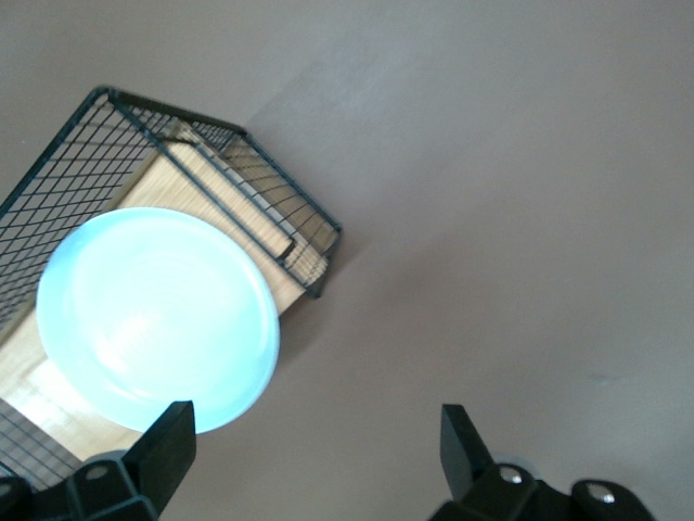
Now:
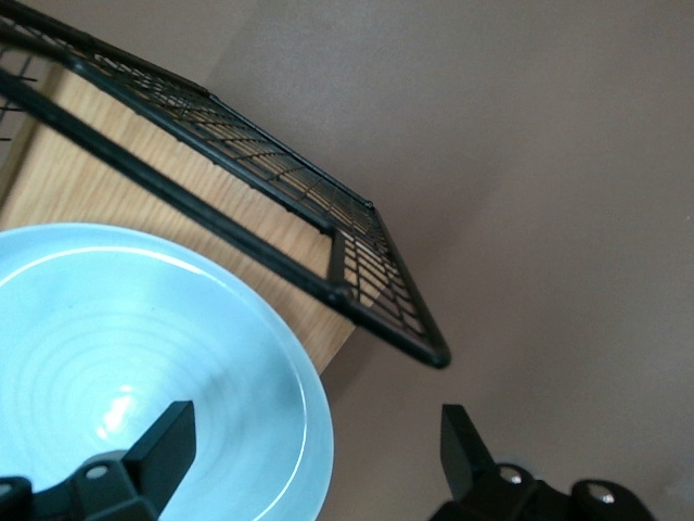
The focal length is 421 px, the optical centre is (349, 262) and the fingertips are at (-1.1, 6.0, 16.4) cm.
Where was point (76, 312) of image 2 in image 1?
[154, 254]
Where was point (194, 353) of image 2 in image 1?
[211, 288]
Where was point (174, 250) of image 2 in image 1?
[214, 232]
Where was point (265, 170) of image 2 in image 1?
[271, 199]
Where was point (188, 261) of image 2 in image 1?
[220, 239]
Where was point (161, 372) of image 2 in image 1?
[190, 295]
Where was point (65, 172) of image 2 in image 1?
[166, 181]
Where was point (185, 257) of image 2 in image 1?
[219, 237]
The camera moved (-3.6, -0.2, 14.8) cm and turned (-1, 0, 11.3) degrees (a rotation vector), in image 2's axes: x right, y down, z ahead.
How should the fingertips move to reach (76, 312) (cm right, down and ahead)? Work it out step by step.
Match in image 1: (154, 254)
Lens distortion: small
Without the rotation = (154, 254) rotated by (1, 0, -11.3) degrees = (156, 285)
Parallax in x = 156 − 76 = 80 px
Pixels from centre = 156 − 349 = -193 px
Depth = (focal length × move right − pixels from centre × move ahead) ÷ parallax = (421 × (-3.6) − (-193) × 14.8) ÷ 80 = (-1515.6 − (-2856.4)) ÷ 80 = 1340.8 ÷ 80 = 16.8 cm
Right of the camera = (x − centre x) × depth ÷ focal length = (76 − 349) × 16.8 ÷ 421 = -10.9 cm
Down from the camera = (y − centre y) × depth ÷ focal length = (312 − 262) × 16.8 ÷ 421 = 2.0 cm
Offset = (right, down, depth) − fingertips = (-10.9, 2.0, 16.8) − (-1.1, 6.0, 16.4) = (-9.8, -4.0, 0.4) cm
Would the fingertips close on that exact spot? no
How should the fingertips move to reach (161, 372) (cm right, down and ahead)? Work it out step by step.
Match in image 1: (190, 295)
Lens distortion: small
Without the rotation = (190, 295) rotated by (1, 0, -11.3) degrees = (199, 318)
Parallax in y = 318 − 372 = -54 px
Pixels from centre = 318 − 262 = 56 px
Depth = (focal length × move down − pixels from centre × move ahead) ÷ parallax = (421 × (-0.2) − 56 × 14.8) ÷ (-54) = (-84.2 − 828.8) ÷ (-54) = -913 ÷ (-54) = 16.9 cm
Right of the camera = (x − centre x) × depth ÷ focal length = (161 − 349) × 16.9 ÷ 421 = -7.5 cm
Down from the camera = (y − centre y) × depth ÷ focal length = (372 − 262) × 16.9 ÷ 421 = 4.4 cm
Offset = (right, down, depth) − fingertips = (-7.5, 4.4, 16.9) − (-1.1, 6.0, 16.4) = (-6.4, -1.6, 0.5) cm
Would the fingertips close on that exact spot? no
